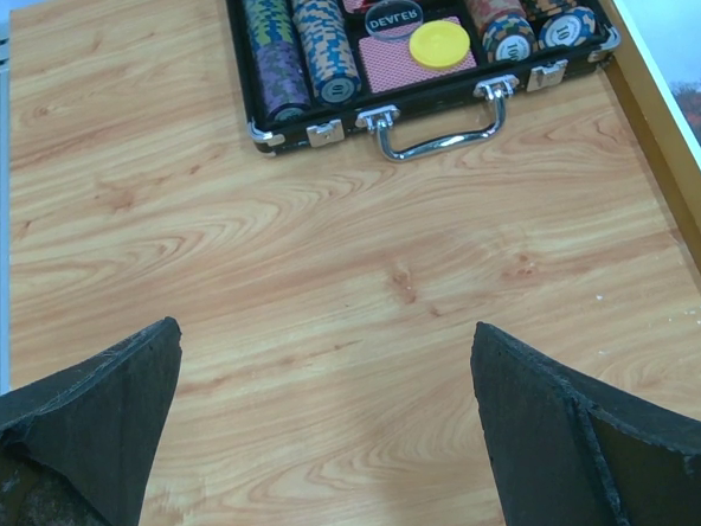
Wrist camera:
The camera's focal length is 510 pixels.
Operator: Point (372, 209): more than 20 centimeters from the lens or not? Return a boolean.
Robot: True
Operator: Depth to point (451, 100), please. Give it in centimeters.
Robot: 42.0
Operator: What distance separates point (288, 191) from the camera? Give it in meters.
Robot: 0.430
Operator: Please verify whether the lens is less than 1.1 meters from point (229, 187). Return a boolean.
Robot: True
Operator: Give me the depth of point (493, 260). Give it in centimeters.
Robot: 39.1
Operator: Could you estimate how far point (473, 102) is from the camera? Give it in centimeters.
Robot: 43.0
